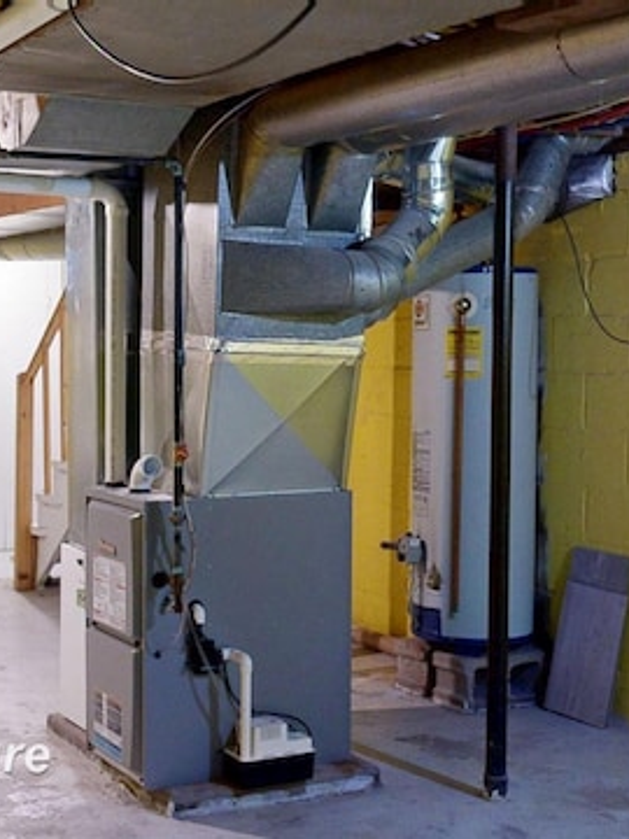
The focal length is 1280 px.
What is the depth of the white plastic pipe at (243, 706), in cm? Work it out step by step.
Opposite edges: (236, 649), (250, 760)
Physical size ~ 30.4 cm
Size in the image = sqrt((250 - 236)**2 + (760 - 649)**2) = 112 px
Depth = focal length * physical size / size in the image = 1280 * 30.4 / 112 = 347.4 cm
